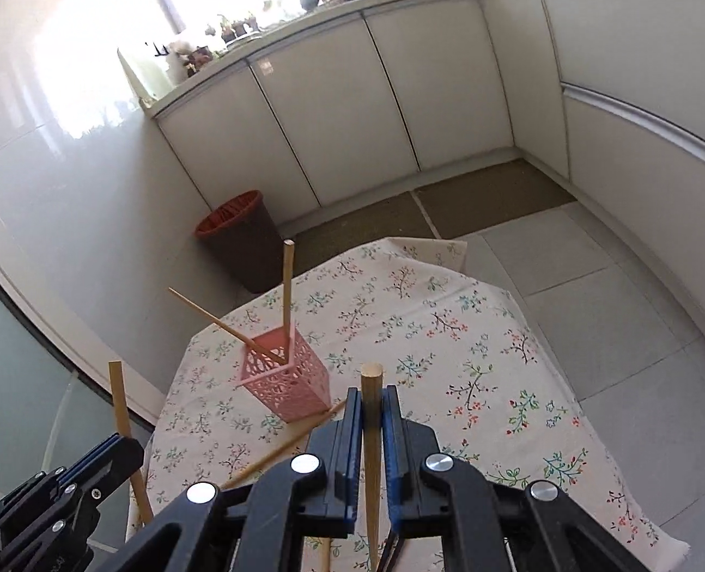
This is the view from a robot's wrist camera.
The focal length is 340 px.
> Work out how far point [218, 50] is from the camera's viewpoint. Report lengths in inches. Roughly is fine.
The camera is 49 inches from point [218, 50].
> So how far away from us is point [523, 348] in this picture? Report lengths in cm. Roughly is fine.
Around 36 centimeters.
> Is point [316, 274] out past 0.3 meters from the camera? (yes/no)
yes
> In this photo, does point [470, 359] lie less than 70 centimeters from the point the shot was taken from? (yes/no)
yes
